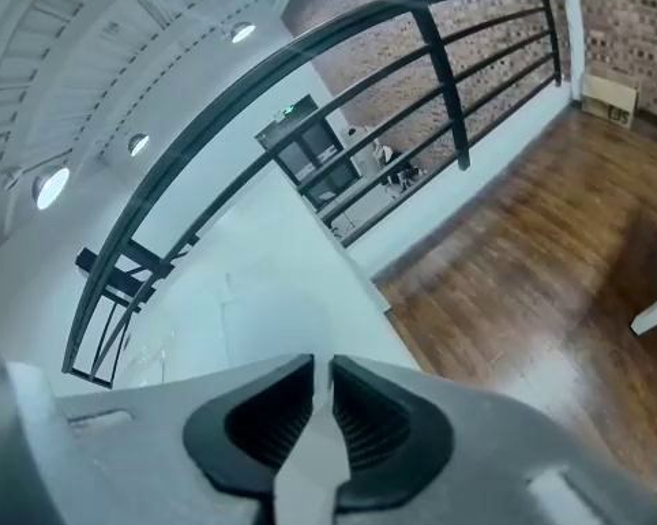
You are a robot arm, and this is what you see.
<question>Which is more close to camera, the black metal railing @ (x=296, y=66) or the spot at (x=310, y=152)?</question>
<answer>The black metal railing @ (x=296, y=66).</answer>
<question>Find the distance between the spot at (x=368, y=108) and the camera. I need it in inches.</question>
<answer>~156.4 inches.</answer>
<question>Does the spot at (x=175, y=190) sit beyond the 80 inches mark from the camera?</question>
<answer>Yes.</answer>
